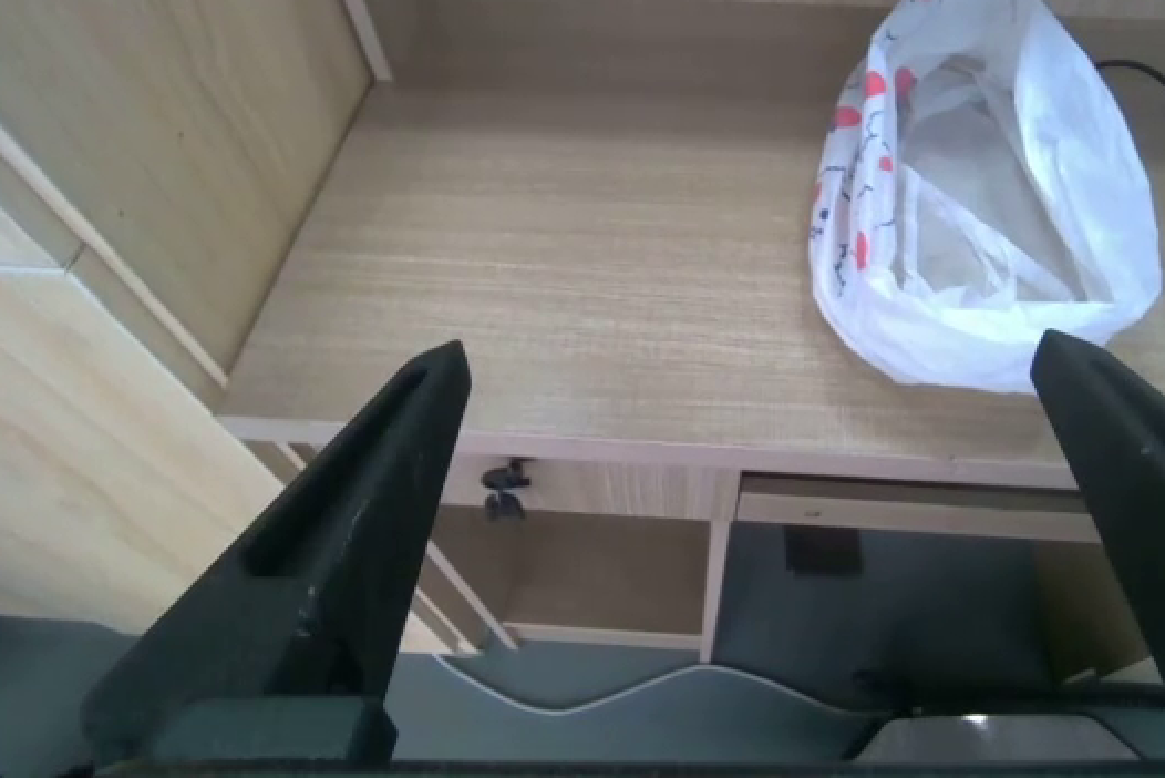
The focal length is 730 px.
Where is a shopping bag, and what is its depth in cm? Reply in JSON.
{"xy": [971, 202], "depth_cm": 51.9}
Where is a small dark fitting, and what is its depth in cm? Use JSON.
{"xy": [499, 488], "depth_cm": 47.3}
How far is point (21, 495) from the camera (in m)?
0.59
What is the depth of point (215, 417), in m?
0.43
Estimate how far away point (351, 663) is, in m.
0.08
